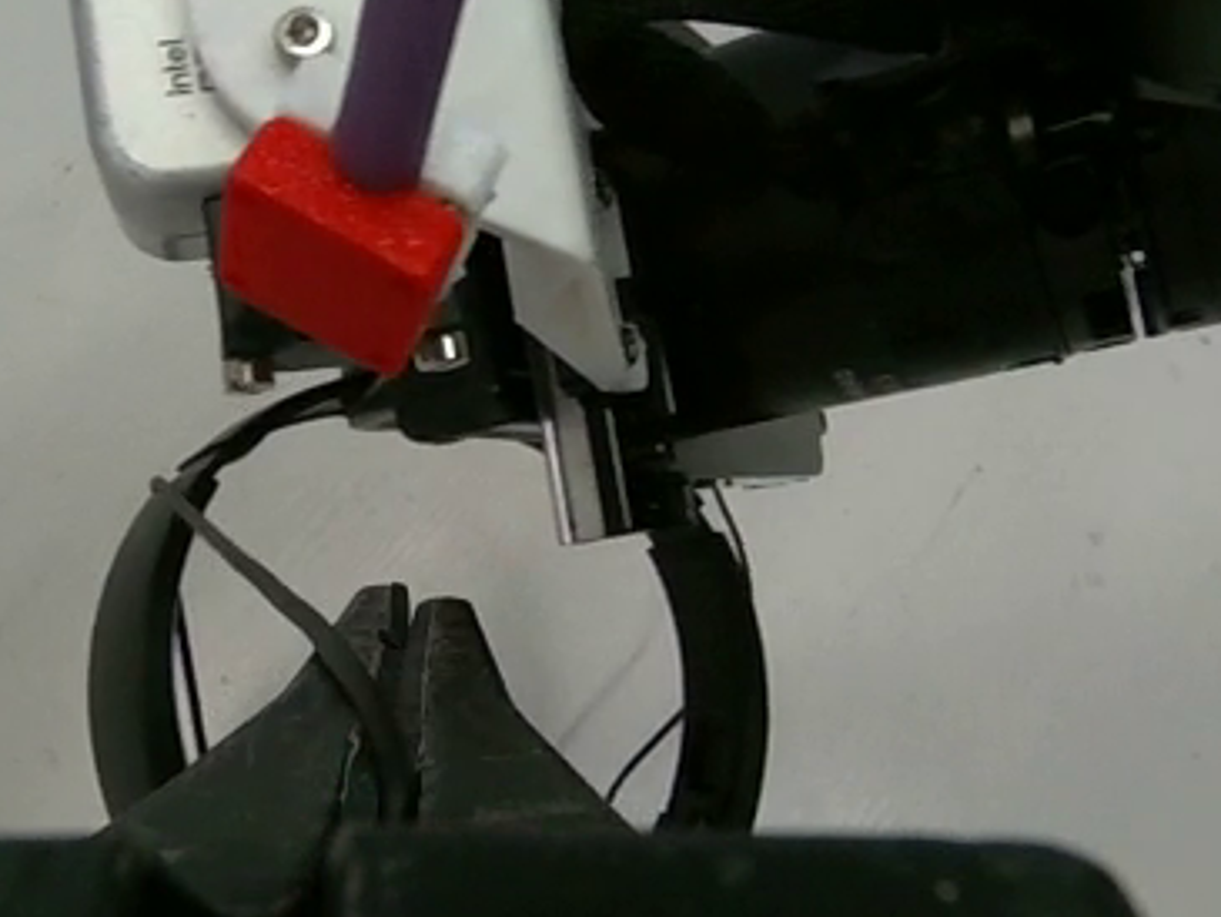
Measure the width of the red plug from the image. Report lengths in cm. Tell me briefly.
A gripper closing on the red plug needs an opening of about 1.8 centimeters.
